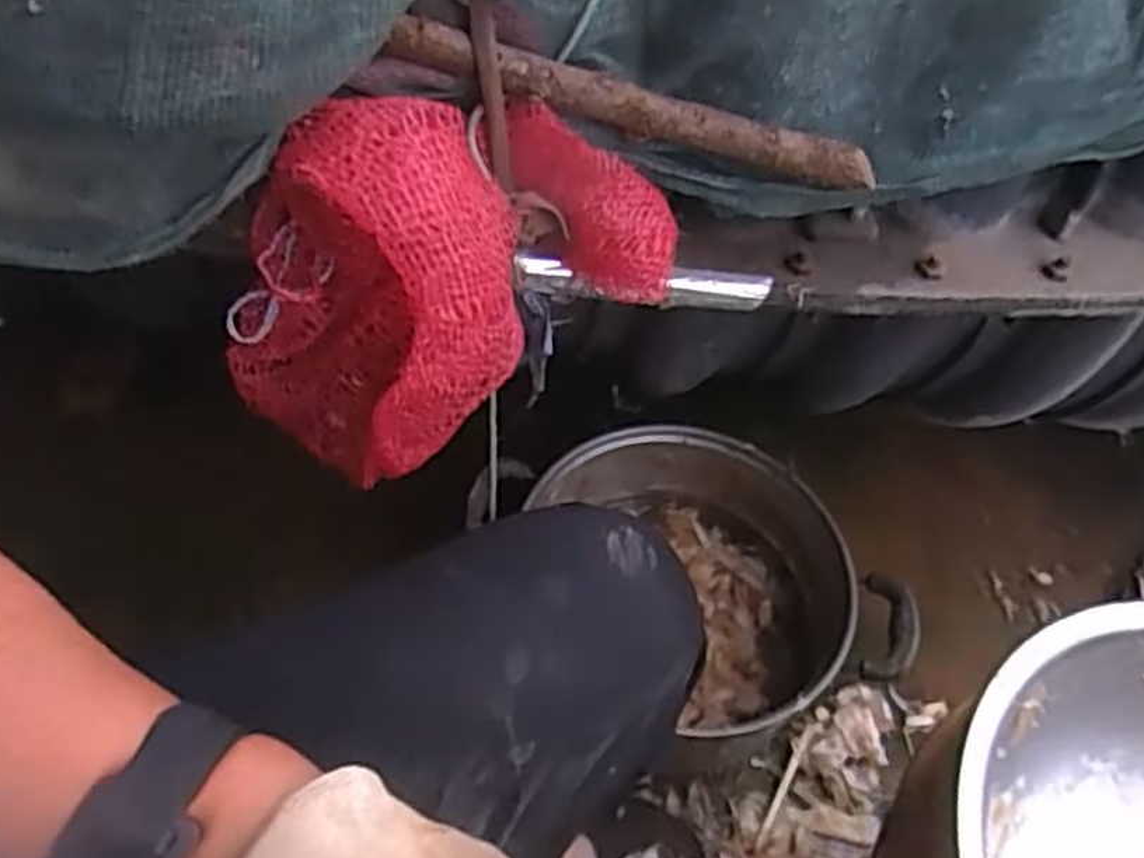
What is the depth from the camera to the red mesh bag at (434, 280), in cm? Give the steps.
Edge pixels: (240, 297), (662, 297)
Actual size across the line of sight: about 22.7 cm
Size in the image = 662 - 240 = 422 px
Focal length: about 940 px
Distance from the camera = focal length * actual size / size in the image = 940 * 22.7 / 422 = 50.6 cm
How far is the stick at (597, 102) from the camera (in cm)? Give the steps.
Edge pixels: (388, 36), (875, 183)
Actual size across the line of sight: about 27.3 cm
Size in the image = sqrt((875 - 388)^2 + (183 - 36)^2) = 509 px
Distance from the camera = focal length * actual size / size in the image = 940 * 27.3 / 509 = 50.4 cm
